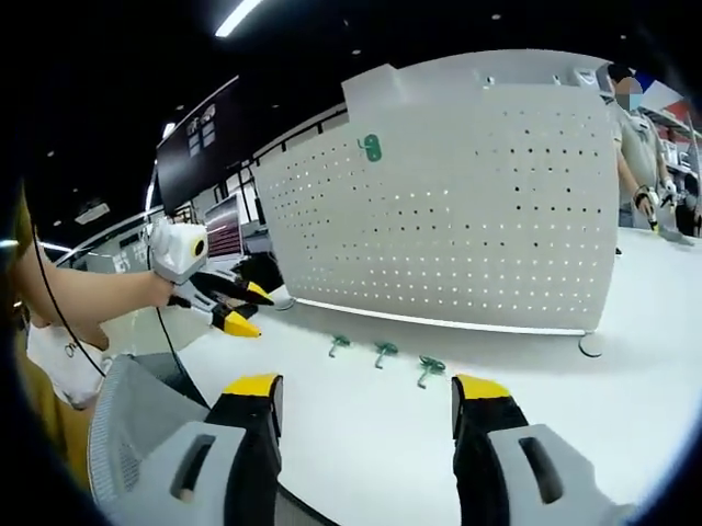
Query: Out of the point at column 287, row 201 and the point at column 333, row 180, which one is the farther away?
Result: The point at column 287, row 201 is the more distant one.
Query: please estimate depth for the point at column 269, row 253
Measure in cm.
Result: I'd estimate 255.7 cm.
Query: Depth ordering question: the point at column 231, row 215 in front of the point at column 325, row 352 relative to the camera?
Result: nope
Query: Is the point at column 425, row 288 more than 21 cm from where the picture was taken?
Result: yep
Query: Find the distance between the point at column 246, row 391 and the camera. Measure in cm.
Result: Looks like 7.9 cm.
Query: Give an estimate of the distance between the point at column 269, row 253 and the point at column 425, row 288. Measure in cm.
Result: Just about 249.7 cm.
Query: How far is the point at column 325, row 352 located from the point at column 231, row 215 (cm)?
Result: Estimated: 66.4 cm.
